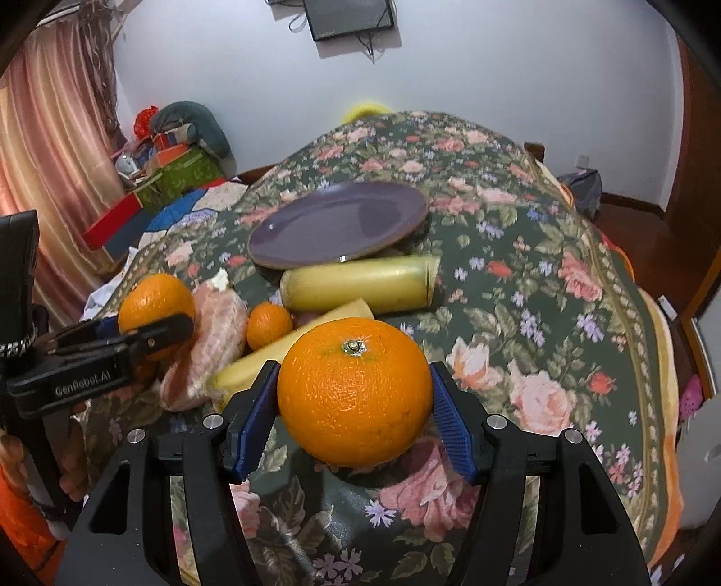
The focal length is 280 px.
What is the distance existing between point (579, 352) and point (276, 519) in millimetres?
218

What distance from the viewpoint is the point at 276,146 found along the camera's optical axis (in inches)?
56.15

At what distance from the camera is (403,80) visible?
3.432 feet

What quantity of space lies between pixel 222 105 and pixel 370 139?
4.548 feet

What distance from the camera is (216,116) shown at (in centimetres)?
129.4

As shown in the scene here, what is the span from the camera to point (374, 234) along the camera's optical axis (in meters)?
0.262

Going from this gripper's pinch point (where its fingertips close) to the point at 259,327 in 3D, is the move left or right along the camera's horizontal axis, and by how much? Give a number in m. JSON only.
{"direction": "left", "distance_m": 0.063}

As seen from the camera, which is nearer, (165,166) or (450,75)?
(450,75)

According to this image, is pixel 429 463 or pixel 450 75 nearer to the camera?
pixel 429 463

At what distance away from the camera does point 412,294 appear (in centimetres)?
17.6

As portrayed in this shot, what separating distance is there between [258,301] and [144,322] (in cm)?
10.6

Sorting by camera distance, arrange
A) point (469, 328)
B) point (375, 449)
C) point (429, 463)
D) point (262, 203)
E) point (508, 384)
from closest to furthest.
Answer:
point (375, 449) < point (429, 463) < point (508, 384) < point (469, 328) < point (262, 203)

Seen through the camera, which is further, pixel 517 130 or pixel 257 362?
pixel 517 130

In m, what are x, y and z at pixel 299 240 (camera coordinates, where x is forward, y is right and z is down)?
(0.285, -0.055, -0.061)

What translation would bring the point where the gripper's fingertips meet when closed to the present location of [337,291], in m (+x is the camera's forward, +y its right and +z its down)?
(0.060, -0.011, -0.042)

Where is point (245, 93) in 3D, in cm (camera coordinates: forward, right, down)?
(118.4, -60.5, -116.7)

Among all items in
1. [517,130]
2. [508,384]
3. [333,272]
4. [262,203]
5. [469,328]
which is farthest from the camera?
[517,130]

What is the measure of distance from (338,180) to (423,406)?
41.9cm

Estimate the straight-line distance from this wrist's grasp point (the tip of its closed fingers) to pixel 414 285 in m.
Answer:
0.075

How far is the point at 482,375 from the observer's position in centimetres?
14.6

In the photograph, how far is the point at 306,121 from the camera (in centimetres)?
129.7

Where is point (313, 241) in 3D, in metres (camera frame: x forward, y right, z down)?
(0.279, -0.039, -0.058)

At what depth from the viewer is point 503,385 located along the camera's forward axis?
0.140 metres

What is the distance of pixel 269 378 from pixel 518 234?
0.263 meters

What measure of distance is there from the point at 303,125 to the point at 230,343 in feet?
5.012

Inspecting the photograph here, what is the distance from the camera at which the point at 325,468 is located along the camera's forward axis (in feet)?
0.403

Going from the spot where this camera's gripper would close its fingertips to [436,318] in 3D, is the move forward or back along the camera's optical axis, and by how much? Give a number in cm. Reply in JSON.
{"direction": "forward", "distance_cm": 5.3}
